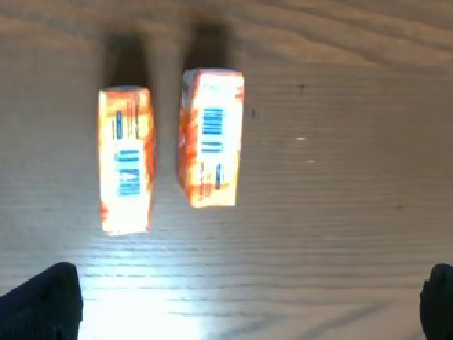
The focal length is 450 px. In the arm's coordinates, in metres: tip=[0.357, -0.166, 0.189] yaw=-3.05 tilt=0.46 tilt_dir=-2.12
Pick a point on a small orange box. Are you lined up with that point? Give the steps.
Small orange box: pixel (127, 130)
Spot straight below the gripper: (157, 156)
Error right in the image ≈ -0.019 m
Error up in the image ≈ 0.021 m
Image right, in the arm's axes = (cos(yaw), sin(yaw)) = (cos(-3.05), sin(-3.05)) = (-0.996, -0.091)
Image up, in the arm's axes = (-sin(yaw), cos(yaw)) = (0.091, -0.996)
Move = error right × image right + error up × image up = -0.019 × (-0.996, -0.091) + 0.021 × (0.091, -0.996) = (0.021, -0.019) m
Target = tip + move = (0.357, -0.166) + (0.021, -0.019) = (0.378, -0.185) m
Length of the move = √(0.021² + (-0.019)²) = 0.028 m
Lined up (within 0.02 m)? 0.028 ≥ 0.02, so no
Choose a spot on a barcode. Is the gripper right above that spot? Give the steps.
Barcode: pixel (212, 114)
Spot straight below the gripper: (157, 156)
Error right in the image ≈ 0.024 m
Error up in the image ≈ 0.029 m
Image right, in the arm's axes = (cos(yaw), sin(yaw)) = (cos(-3.05), sin(-3.05)) = (-0.996, -0.091)
Image up, in the arm's axes = (-sin(yaw), cos(yaw)) = (0.091, -0.996)
Move = error right × image right + error up × image up = 0.024 × (-0.996, -0.091) + 0.029 × (0.091, -0.996) = (-0.021, -0.031) m
Target = tip + move = (0.357, -0.166) + (-0.021, -0.031) = (0.336, -0.197) m
Length of the move = √((-0.021)² + (-0.031)²) = 0.037 m
Lined up (within 0.02 m)? 0.037 ≥ 0.02, so no
